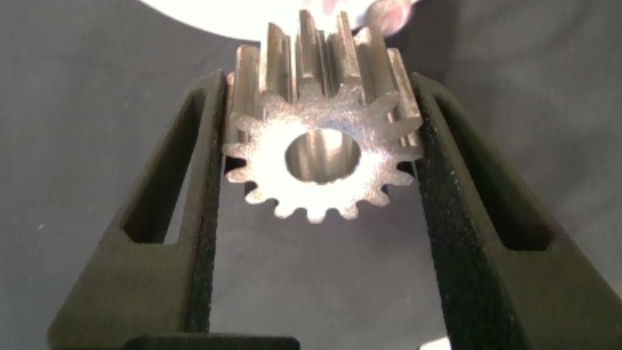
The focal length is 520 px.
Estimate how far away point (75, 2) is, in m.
0.156
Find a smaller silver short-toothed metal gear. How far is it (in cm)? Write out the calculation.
Location: (323, 115)
Endpoints: (227, 117), (419, 117)
Size in the image = 419 - 227 = 192 px
Actual size ≈ 3.8 cm
Depth = focal length × actual size / size in the image = 520 × 3.8 / 192 = 10.3 cm
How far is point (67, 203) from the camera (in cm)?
20.1
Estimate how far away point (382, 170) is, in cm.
11.2
